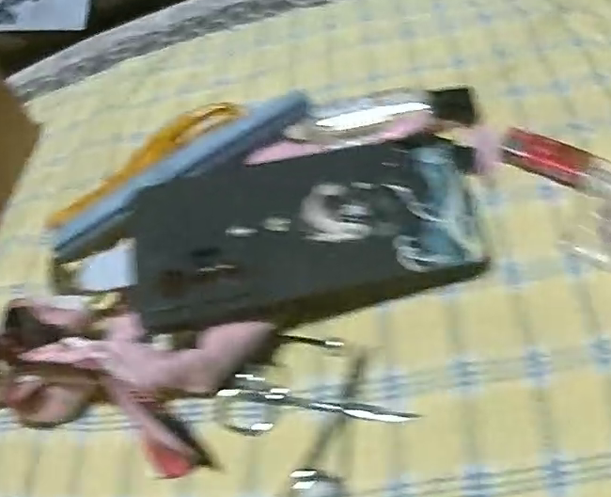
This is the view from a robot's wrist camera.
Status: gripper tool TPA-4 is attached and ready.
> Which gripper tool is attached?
The attached gripper tool is TPA-4.
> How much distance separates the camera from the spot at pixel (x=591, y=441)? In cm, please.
approx. 18.4 cm
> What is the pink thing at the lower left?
It looks like a bunched-up piece of pink fabric or ribbon with some dark parts.
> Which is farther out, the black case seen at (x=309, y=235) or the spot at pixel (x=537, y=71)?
the spot at pixel (x=537, y=71)
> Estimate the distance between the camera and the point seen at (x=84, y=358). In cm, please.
approx. 23.0 cm
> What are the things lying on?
A yellow checked cloth
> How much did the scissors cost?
I can't tell the scissors' price from a photo.
